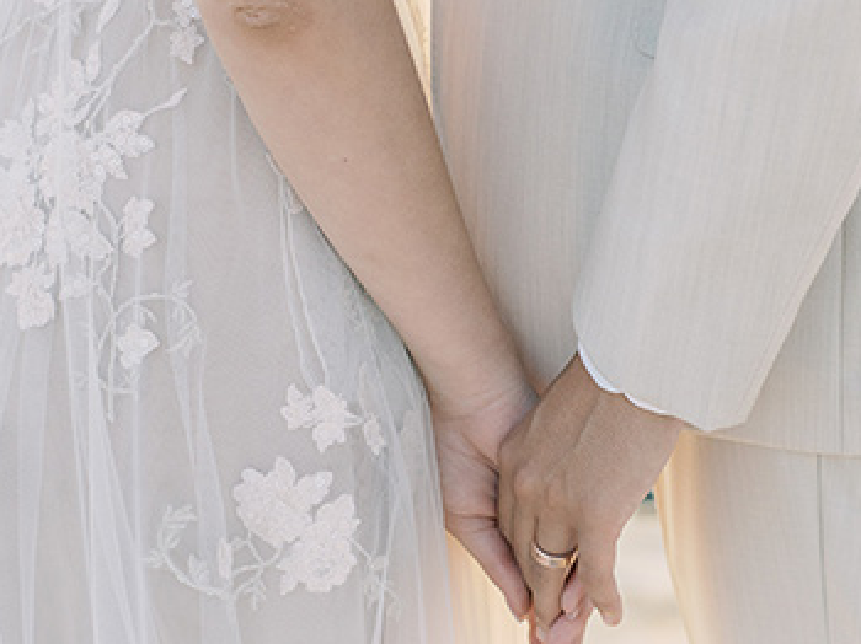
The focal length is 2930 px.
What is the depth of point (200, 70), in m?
1.447
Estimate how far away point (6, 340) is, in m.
1.446
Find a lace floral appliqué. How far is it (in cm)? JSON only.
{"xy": [284, 519], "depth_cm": 144.0}
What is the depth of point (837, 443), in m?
1.444
